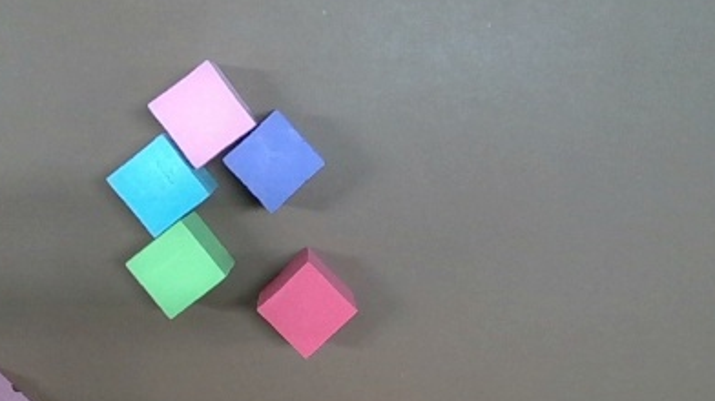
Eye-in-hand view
[request] If you ran np.flipud on the photo, which side would the blue block seen at (157, 183) appear on, left or right?
[reply] left
[request] To hold on to the blue block seen at (157, 183) for as long as possible while panning, which way should the camera go, left or right?
[reply] left
[request] If this photo were flipped horizontally, which side would the green block seen at (186, 263) be on, right or left?
[reply] right
[request] If we cropped this photo down to only its left half, would the pink block seen at (203, 113) still be in it?
[reply] yes
